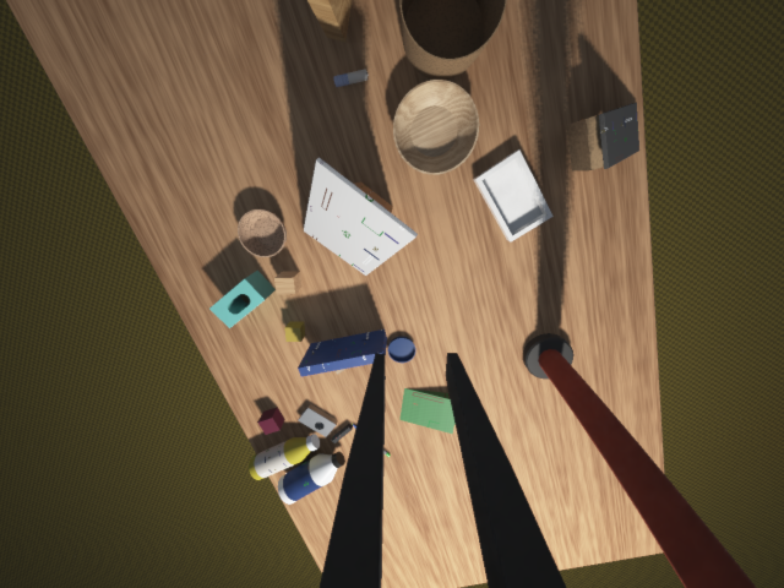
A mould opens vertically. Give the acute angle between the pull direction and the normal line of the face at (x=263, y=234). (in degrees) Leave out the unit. 0
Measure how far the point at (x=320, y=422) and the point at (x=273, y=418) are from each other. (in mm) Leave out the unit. 94
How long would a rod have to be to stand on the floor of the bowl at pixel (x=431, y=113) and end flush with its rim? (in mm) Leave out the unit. 30
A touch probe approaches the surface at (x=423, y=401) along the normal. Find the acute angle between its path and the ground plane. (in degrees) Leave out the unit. 77
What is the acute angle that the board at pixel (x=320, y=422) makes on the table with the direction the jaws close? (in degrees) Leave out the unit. 38
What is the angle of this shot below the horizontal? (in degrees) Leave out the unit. 71
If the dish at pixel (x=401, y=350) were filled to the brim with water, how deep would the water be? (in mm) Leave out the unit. 8
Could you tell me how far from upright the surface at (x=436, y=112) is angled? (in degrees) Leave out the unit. 88
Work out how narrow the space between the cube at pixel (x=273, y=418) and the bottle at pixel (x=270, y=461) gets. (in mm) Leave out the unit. 38
